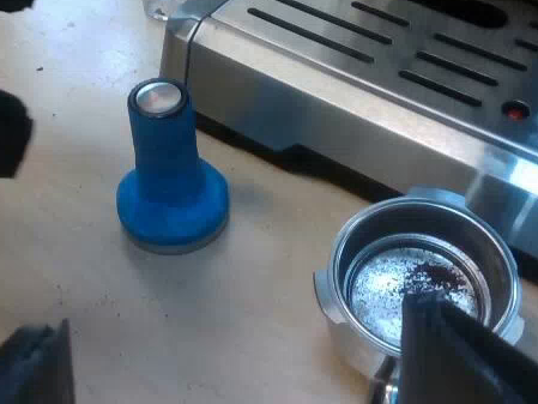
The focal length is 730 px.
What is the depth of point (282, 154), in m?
0.36
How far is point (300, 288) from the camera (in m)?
0.31
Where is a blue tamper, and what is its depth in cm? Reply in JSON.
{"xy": [174, 196], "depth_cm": 31.1}
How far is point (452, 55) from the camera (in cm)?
31.6
